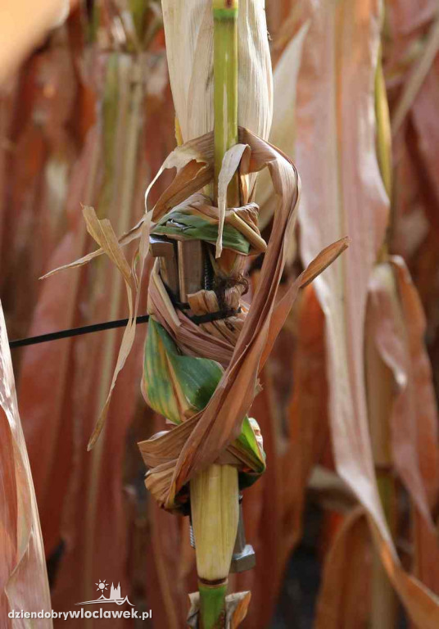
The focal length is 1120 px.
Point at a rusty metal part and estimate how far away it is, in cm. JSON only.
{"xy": [242, 549], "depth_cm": 62.3}
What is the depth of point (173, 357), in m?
0.60
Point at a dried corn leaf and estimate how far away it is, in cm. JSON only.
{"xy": [249, 339], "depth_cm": 58.3}
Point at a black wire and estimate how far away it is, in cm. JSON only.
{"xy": [114, 325], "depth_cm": 65.5}
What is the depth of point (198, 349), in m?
0.60
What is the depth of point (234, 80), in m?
0.58
